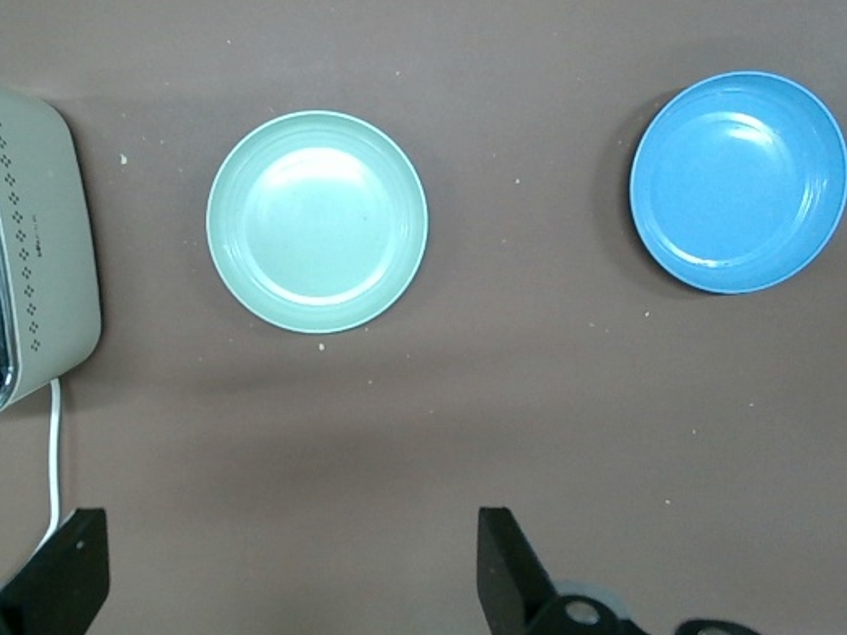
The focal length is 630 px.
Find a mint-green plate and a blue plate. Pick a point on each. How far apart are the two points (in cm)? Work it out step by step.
Mint-green plate: pixel (317, 210), depth ≈ 58.1 cm
Blue plate: pixel (739, 185), depth ≈ 57.8 cm
Difference across the image ≈ 39.1 cm
Depth difference = 58.1 - 57.8 = 0.3 cm
Distance = √(difference across the image² + depth difference²) = √(39.1² + 0.3²) = 39.1 cm
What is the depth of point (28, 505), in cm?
62.2
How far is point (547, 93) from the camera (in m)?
0.575
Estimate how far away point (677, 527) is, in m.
0.624
